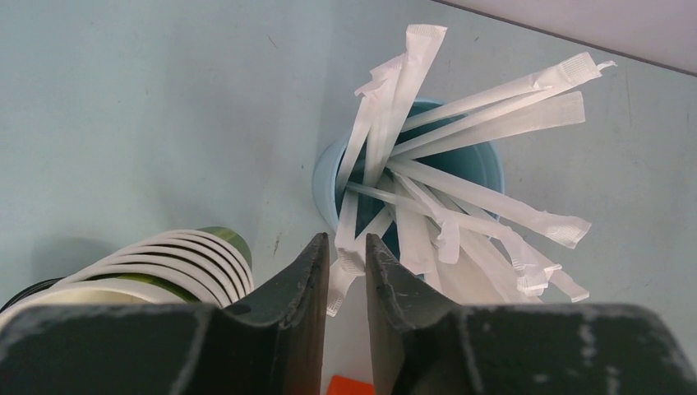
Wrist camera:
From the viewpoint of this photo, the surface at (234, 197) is 33.3 cm away.
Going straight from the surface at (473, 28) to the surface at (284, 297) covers 37.3 cm.
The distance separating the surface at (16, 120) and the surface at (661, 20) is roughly 58.9 cm.
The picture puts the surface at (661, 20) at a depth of 33.1 cm.
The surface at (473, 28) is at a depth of 36.2 cm.
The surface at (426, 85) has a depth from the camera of 35.7 cm.
